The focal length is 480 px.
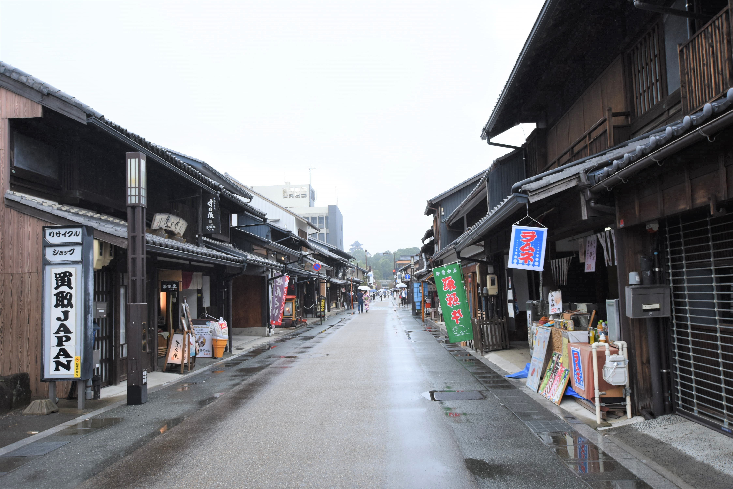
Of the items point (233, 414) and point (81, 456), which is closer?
point (81, 456)

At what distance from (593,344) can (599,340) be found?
728 millimetres

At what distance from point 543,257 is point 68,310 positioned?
28.8ft

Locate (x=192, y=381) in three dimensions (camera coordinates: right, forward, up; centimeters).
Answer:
(-436, 1190, -342)

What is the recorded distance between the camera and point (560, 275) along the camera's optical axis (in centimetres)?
1254

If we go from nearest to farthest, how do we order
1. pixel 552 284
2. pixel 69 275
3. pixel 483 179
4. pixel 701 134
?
pixel 701 134 → pixel 69 275 → pixel 552 284 → pixel 483 179

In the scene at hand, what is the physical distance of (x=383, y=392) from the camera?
32.8ft

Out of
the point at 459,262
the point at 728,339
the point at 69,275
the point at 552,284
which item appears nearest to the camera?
the point at 728,339

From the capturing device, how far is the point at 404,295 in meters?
72.6

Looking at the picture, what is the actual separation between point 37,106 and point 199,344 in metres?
8.48

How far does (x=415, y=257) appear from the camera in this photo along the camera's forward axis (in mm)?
68250

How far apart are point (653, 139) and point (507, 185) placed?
9.55 meters

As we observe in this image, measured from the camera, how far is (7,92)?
32.7 feet

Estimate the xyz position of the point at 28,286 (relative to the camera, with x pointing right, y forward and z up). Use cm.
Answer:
(-684, 962, -85)

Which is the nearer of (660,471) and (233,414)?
(660,471)

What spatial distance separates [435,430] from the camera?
715 cm

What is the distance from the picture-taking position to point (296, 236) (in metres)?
33.8

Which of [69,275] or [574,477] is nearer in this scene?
[574,477]

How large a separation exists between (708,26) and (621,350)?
177 inches

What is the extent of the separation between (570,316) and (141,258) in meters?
8.58

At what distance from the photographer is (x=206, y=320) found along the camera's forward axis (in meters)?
16.4

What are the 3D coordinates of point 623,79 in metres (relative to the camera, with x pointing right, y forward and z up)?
(4.69, 8.67, 3.01)

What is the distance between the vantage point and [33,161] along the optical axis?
10.6 m
